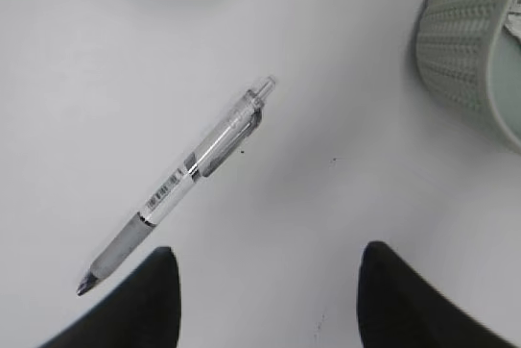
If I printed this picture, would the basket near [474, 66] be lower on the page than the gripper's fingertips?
No.

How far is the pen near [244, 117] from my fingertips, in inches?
The fingertips are 4.7in from the pen near [244, 117].

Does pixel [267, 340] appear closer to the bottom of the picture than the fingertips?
Yes.

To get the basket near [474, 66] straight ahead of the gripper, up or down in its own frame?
Go up.

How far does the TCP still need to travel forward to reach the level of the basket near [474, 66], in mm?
60mm in the pointing direction.

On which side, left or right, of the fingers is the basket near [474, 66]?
Pretty sure it's right.

